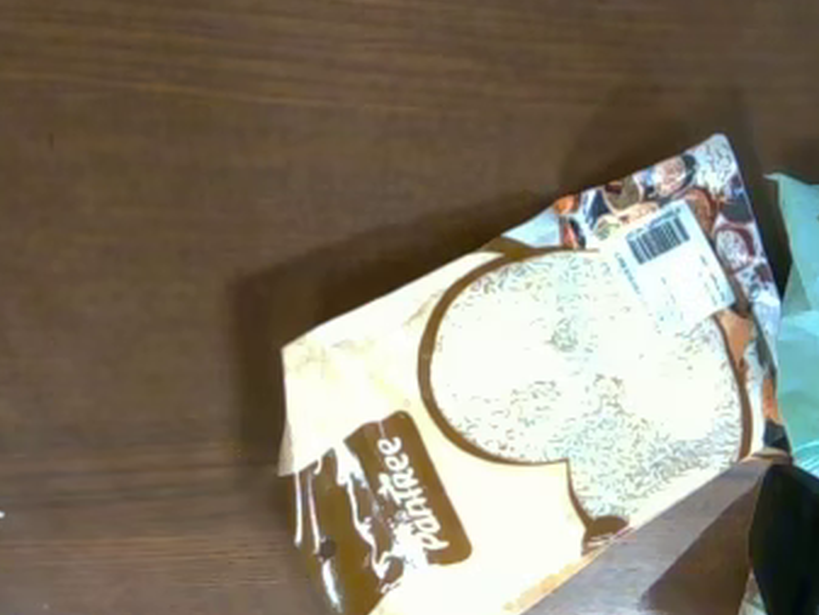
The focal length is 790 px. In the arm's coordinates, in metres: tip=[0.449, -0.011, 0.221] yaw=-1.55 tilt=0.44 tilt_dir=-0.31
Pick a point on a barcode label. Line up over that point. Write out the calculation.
Barcode label: pixel (671, 251)
Going straight down, the gripper lands at: (277, 295)
Error right in the picture ≈ 0.164 m
Error up in the picture ≈ 0.020 m
Picture right, in the arm's axes = (cos(yaw), sin(yaw)) = (cos(-1.55), sin(-1.55)) = (0.021, -1.000)
Picture up, in the arm's axes = (-sin(yaw), cos(yaw)) = (1.000, 0.021)
Move = error right × picture right + error up × picture up = 0.164 × (0.021, -1.000) + 0.020 × (1.000, 0.021) = (0.023, -0.164) m
New position = tip + move = (0.449, -0.011) + (0.023, -0.164) = (0.472, -0.175) m
Length of the move = √(0.023² + (-0.164)²) = 0.166 m
Lined up before the move (within 0.02 m)? 0.166 ≥ 0.02, so no
